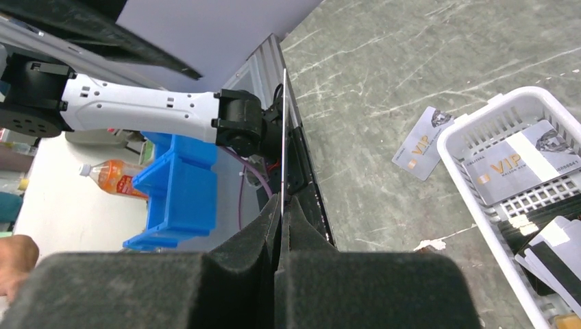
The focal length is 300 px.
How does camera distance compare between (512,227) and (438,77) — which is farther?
(438,77)

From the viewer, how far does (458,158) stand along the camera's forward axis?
33.7 centimetres

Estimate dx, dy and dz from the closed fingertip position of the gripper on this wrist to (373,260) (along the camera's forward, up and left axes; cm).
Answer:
(-11.7, 0.8, -1.4)

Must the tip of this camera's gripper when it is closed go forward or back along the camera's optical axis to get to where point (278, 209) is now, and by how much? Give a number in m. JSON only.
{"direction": "back", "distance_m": 0.031}

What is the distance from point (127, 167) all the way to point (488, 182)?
80.3 cm

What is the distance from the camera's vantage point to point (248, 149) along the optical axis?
0.466 metres

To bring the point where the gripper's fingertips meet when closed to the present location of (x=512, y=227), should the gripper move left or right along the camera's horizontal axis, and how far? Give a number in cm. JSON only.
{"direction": "right", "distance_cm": 21.3}

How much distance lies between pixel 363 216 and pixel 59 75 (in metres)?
0.433

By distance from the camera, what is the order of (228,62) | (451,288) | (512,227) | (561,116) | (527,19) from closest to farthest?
(451,288) < (561,116) < (512,227) < (527,19) < (228,62)

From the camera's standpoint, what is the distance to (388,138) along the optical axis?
412mm

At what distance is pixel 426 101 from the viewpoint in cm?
38.9

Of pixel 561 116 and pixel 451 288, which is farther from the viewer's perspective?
pixel 561 116

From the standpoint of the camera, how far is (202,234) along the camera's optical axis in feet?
2.052

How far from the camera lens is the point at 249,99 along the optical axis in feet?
1.488

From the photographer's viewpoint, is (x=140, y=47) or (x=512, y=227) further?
(x=512, y=227)

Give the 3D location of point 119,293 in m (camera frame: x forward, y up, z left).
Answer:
(0.030, -0.013, 0.018)

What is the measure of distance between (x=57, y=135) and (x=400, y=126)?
46.0 cm

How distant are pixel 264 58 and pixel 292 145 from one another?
268 mm

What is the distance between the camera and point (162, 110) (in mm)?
400

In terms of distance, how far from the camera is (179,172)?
1.957 ft

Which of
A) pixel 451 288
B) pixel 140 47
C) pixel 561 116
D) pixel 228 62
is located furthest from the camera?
pixel 228 62

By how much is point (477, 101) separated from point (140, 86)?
2.331 feet

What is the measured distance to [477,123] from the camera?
1.013 ft

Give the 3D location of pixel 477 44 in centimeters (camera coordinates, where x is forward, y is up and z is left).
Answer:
(36.3, 14.6, -22.4)

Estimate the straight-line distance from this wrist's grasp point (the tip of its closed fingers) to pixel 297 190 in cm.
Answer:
34.6

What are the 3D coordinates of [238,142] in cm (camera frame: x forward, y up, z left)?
(45.0, 3.0, 8.7)

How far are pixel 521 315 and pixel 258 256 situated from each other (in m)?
0.314
